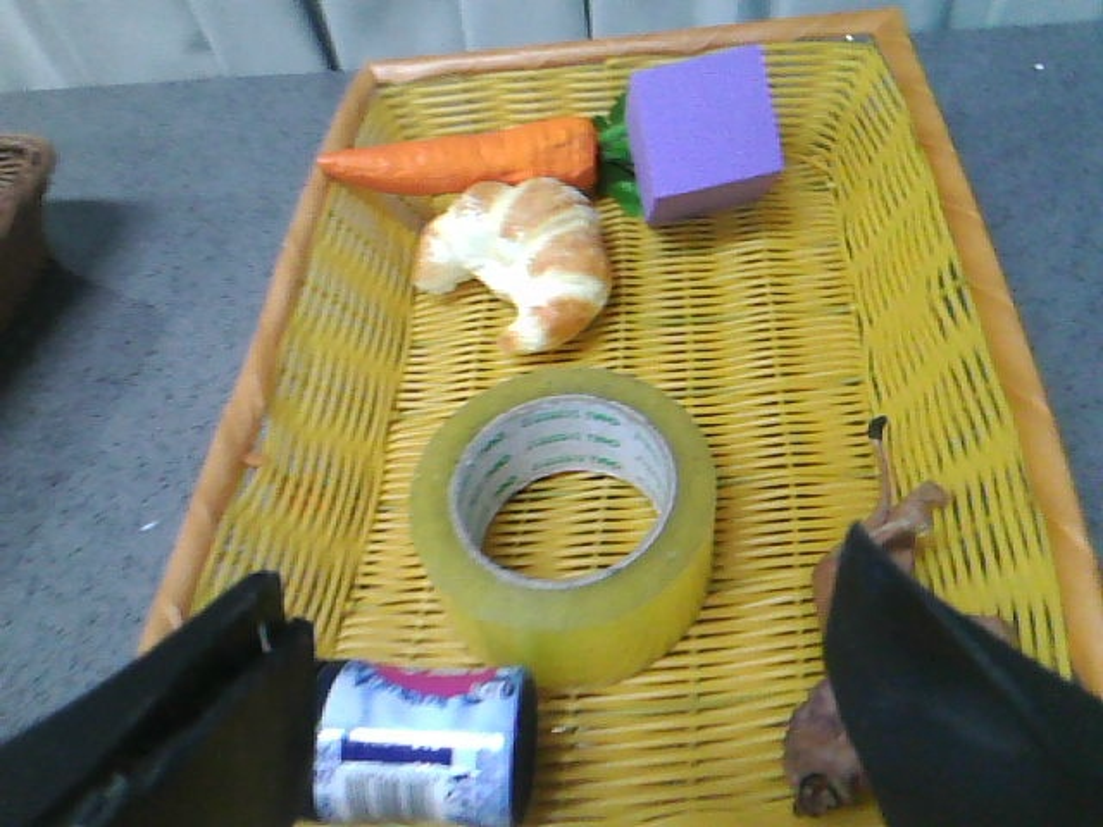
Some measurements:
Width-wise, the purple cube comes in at 6.9 cm.
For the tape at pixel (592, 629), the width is 10.4 cm.
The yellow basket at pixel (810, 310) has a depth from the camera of 39.9 cm.
